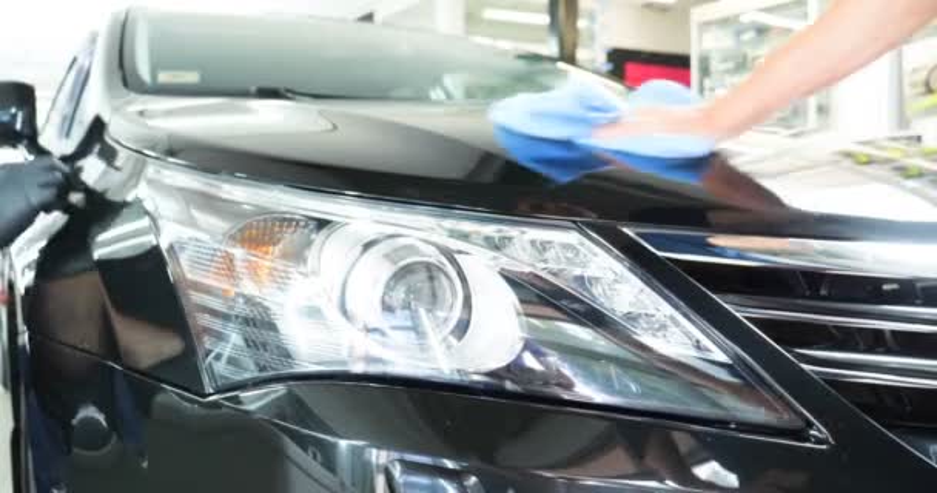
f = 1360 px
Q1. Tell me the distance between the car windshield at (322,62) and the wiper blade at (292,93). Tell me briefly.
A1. Looks like 0.9 ft.

